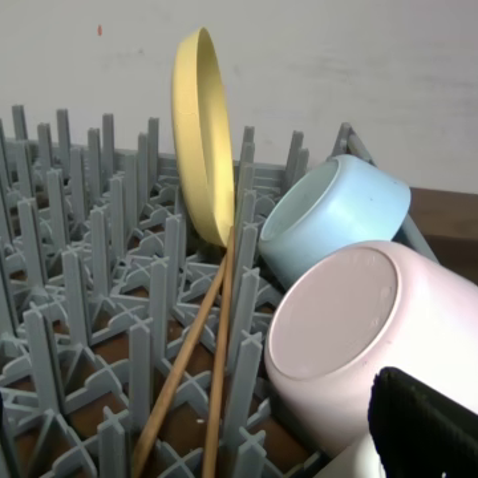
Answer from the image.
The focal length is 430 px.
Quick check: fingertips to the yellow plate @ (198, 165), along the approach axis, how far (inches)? Approximately 8.7 in.
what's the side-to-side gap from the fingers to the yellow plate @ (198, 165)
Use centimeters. Maybe 1.3 cm right.
